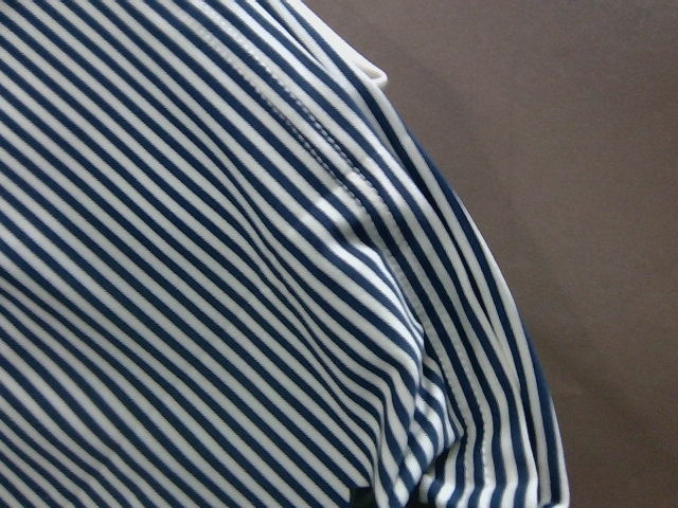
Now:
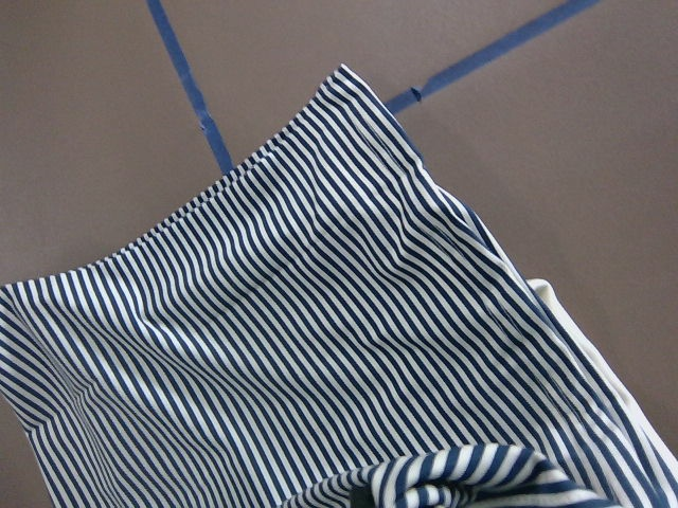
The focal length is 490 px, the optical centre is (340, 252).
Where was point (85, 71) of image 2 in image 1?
out of view
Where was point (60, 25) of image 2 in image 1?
out of view
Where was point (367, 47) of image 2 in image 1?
out of view
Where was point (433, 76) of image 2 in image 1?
out of view
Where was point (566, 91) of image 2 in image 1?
out of view
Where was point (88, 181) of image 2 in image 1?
out of view
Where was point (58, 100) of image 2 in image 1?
out of view
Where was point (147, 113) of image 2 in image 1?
out of view
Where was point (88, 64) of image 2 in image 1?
out of view
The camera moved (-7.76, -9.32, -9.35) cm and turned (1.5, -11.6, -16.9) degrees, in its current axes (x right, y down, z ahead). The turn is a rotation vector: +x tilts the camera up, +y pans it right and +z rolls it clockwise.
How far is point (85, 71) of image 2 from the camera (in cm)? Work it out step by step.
In image 1: out of view, so can't triangulate
Depth ≈ 35.5 cm
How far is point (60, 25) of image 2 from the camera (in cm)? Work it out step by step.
In image 1: out of view, so can't triangulate
Depth ≈ 36.6 cm
